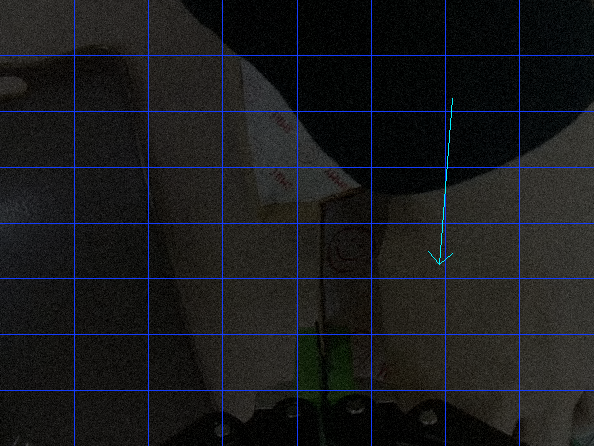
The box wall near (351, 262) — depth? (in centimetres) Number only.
15.1

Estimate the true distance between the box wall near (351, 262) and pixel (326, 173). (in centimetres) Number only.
21.2

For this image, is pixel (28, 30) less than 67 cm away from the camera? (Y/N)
Y

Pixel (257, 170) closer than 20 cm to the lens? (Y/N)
N

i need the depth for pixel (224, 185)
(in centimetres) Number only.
36.0

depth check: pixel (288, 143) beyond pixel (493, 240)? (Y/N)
Y

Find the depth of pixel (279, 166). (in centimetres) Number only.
35.6

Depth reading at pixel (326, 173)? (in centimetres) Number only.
35.7

